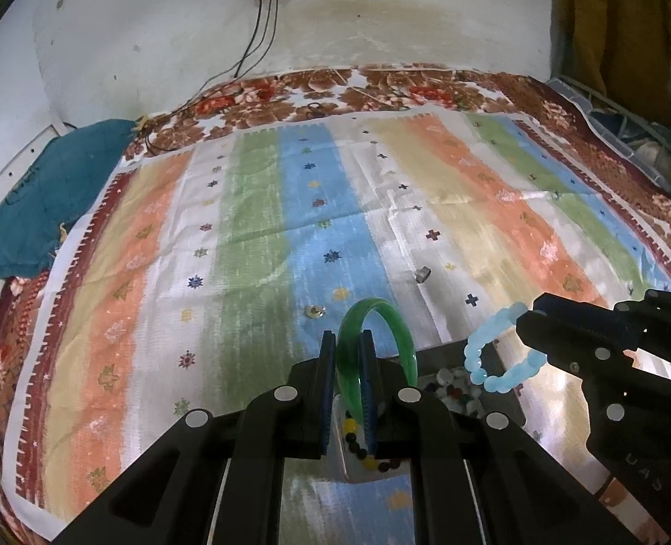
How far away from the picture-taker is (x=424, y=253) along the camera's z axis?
35.7 centimetres

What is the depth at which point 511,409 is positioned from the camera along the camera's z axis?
0.17 m

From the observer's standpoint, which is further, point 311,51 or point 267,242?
point 311,51

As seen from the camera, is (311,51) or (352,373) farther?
(311,51)

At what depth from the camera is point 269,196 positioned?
462mm

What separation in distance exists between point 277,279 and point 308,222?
108 mm

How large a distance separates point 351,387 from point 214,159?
0.61 m

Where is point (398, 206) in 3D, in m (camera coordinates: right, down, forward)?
(0.095, -0.099, 0.418)

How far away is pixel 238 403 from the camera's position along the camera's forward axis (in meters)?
0.24

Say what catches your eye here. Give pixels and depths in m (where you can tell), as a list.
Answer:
- bed (248, 225): 0.421 m
- green bangle (382, 321)
- box (454, 396): 0.234 m

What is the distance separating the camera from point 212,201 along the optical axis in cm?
46.5

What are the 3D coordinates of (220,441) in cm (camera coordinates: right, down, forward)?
(-3.2, 4.6, 6.4)

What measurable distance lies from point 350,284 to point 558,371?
0.27 meters

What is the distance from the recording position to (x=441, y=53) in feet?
2.54

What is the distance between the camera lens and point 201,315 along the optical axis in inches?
12.41

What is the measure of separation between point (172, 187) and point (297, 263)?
14.28 inches

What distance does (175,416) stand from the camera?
0.23 metres

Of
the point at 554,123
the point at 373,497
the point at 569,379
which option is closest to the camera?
the point at 373,497
